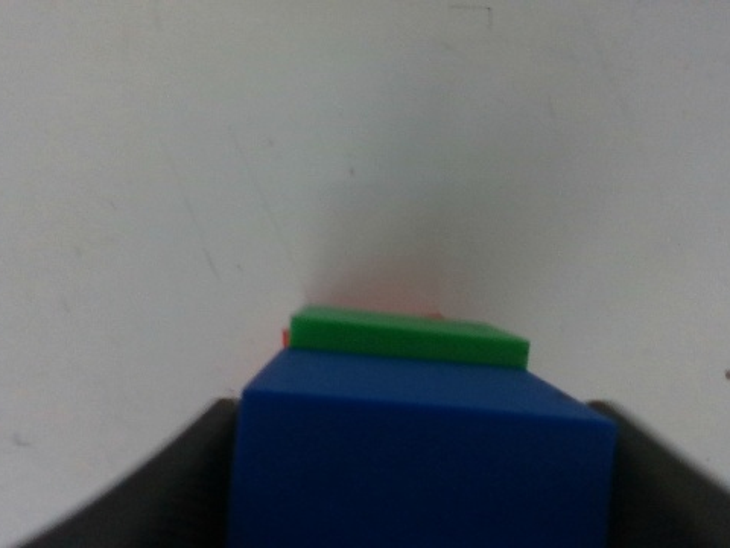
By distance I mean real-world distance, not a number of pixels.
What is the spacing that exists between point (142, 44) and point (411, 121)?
0.096 metres

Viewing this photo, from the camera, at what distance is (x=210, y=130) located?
0.237m

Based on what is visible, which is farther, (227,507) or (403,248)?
(403,248)

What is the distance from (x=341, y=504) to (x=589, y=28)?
0.202 meters

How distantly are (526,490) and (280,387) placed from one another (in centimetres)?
4.7

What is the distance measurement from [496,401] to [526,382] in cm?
3.0

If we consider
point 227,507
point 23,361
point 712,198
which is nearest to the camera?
point 227,507

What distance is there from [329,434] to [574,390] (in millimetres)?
144

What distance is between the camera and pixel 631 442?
0.329 feet

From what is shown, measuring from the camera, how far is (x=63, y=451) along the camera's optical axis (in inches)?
8.87

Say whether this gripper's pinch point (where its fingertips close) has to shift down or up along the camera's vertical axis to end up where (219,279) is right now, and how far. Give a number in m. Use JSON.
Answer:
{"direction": "up", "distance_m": 0.031}

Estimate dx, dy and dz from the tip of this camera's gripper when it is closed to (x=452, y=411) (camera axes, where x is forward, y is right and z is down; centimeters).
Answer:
(0.7, 1.0, -0.8)

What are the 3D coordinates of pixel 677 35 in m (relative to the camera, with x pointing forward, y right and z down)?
(0.252, 0.113, -0.086)

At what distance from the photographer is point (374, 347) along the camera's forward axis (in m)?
0.211

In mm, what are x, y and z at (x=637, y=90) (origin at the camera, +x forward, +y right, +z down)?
(250, 98, -66)

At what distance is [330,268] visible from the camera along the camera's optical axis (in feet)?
0.777

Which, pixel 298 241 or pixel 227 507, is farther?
pixel 298 241

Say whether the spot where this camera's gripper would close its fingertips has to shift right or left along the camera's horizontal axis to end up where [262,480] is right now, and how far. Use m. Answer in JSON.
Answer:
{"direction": "left", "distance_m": 0.023}

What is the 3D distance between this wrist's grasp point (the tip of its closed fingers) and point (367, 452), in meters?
0.007

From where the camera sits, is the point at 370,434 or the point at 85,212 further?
the point at 85,212

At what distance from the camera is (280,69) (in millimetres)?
240

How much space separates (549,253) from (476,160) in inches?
1.64

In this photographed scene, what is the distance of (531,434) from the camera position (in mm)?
122

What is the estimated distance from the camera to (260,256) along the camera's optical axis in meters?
0.235

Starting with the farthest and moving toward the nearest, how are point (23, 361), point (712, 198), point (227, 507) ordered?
point (712, 198), point (23, 361), point (227, 507)

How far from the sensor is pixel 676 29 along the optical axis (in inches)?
9.93

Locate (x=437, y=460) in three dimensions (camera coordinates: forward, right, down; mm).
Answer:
(123, 13, 33)
